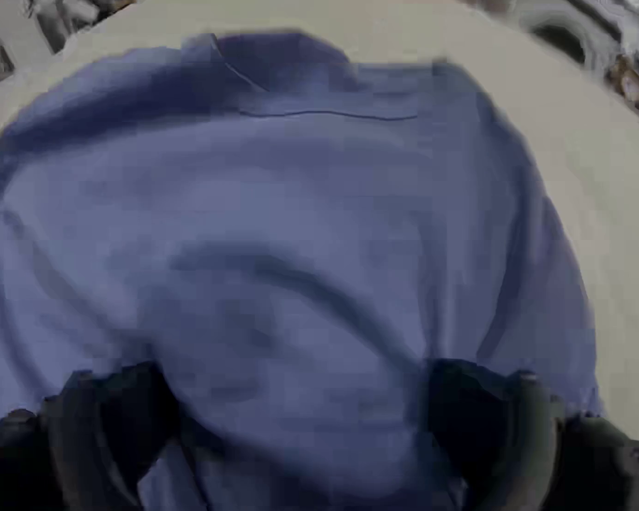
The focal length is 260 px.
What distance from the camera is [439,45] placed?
0.184 metres

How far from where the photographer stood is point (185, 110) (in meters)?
0.106

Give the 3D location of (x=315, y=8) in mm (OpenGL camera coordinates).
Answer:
(2, 267, -201)

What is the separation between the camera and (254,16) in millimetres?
185

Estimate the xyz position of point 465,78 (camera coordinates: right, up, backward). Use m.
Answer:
(0.124, 0.143, -0.163)

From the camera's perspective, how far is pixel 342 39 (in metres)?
0.166

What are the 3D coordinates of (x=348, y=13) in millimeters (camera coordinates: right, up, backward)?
(37, 256, -200)

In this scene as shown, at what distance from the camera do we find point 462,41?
0.663ft

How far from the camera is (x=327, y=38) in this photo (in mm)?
165

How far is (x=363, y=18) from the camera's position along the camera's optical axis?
196mm

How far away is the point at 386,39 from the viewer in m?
0.174

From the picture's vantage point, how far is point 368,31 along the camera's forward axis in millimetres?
179
